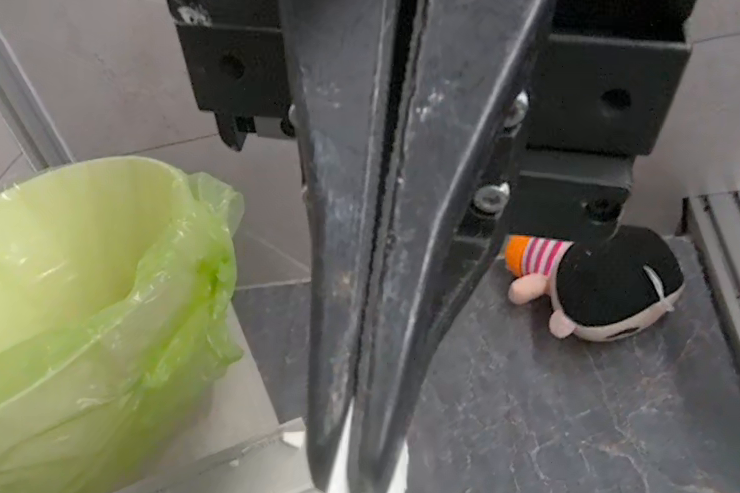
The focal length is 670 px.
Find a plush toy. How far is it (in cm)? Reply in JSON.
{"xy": [611, 282], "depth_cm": 59.4}
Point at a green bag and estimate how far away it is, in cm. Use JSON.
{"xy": [24, 357], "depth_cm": 35.2}
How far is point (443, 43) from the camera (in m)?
0.109
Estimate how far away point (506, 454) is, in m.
0.586
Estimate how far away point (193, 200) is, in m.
0.447
